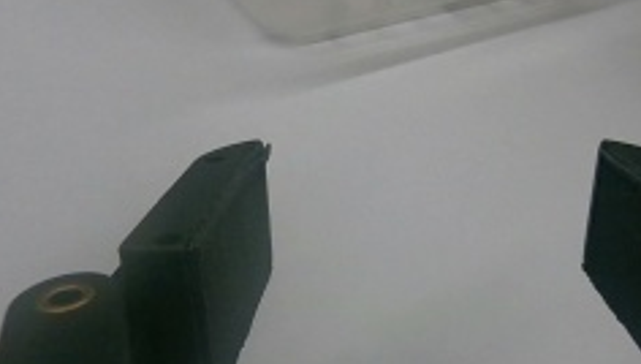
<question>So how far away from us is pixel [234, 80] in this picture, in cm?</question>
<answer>26</answer>
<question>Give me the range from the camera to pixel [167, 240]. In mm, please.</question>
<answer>77</answer>
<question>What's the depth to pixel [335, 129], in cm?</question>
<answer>24</answer>
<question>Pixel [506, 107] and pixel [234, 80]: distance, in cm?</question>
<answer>12</answer>
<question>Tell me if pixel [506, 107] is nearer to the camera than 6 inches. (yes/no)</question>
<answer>no</answer>
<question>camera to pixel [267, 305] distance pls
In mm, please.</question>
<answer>177</answer>
